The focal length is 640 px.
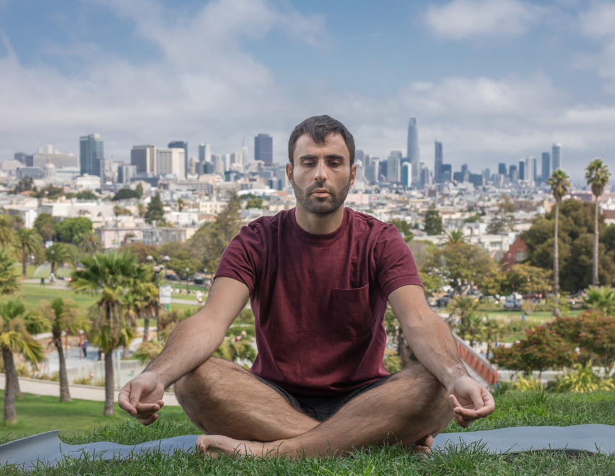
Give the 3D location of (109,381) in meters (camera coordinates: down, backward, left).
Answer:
(3.19, -14.30, 4.42)

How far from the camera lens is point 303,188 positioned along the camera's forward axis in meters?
2.52

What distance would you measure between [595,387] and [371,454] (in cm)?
774

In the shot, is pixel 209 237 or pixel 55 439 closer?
pixel 55 439

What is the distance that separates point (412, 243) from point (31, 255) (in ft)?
95.3

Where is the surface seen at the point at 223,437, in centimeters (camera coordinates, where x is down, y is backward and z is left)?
(69, -223, 29)

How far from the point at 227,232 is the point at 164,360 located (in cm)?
4122

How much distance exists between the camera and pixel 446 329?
223 cm

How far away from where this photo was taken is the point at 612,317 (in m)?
13.5

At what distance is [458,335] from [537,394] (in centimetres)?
2080

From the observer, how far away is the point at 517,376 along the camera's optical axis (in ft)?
35.3

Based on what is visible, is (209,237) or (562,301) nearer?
(562,301)

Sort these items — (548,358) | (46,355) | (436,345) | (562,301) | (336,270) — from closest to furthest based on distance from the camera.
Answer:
(436,345), (336,270), (548,358), (46,355), (562,301)

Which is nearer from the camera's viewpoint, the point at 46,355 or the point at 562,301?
the point at 46,355

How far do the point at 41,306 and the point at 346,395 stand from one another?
46.8ft

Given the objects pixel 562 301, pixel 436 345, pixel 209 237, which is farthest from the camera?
pixel 209 237

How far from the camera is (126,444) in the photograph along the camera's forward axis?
9.25ft

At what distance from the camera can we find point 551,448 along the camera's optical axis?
2.31 meters

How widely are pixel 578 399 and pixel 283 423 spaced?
131 inches

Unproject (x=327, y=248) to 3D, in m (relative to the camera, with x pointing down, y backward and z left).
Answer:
(0.04, -2.57, -0.08)

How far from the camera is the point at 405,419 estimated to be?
7.01 feet

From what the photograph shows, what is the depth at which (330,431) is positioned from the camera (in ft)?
7.26

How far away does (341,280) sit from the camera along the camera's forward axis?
2.52 m
